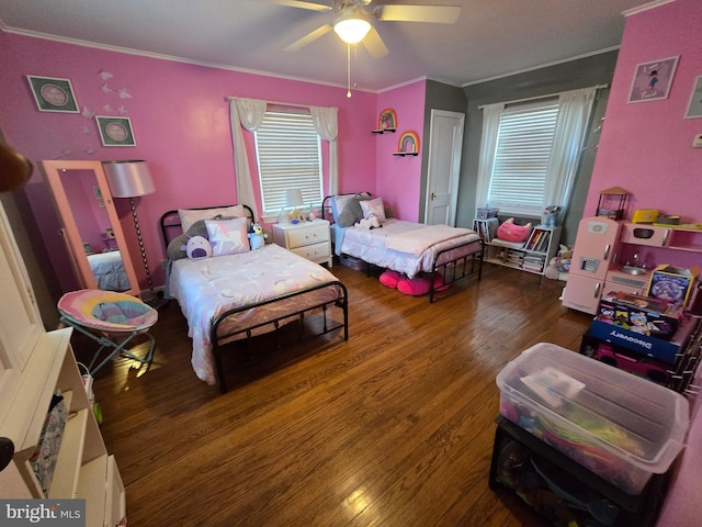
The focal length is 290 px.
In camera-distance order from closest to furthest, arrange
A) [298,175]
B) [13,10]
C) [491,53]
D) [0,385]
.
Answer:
[0,385], [13,10], [491,53], [298,175]

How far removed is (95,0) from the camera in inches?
78.2

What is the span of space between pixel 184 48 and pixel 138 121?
87 centimetres

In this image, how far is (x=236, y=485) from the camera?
146cm

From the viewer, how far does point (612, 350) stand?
80.0 inches

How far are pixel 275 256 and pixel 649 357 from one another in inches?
120

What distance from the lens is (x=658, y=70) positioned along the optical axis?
232 centimetres

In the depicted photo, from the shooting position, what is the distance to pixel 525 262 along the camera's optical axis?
13.5 feet

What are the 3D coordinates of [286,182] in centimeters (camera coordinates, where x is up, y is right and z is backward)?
(116, -92, -416)

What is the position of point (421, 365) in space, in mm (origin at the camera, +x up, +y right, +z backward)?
(-801, 559, -2279)

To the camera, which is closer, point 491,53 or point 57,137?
point 57,137

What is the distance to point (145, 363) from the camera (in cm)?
231

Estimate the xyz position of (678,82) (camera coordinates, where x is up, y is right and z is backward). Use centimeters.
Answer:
(141, 256, -226)

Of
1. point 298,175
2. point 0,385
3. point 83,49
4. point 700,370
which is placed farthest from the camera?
point 298,175

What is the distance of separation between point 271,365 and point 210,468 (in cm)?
83

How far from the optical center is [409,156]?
4.56 meters

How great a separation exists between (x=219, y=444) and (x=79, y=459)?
0.78 m

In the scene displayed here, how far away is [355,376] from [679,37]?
3.57 metres

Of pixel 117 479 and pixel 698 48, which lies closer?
pixel 117 479

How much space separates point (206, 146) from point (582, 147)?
15.1ft

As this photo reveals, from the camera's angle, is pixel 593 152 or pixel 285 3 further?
pixel 593 152

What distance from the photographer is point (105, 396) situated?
1.99 metres

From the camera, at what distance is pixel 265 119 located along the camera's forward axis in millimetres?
3775
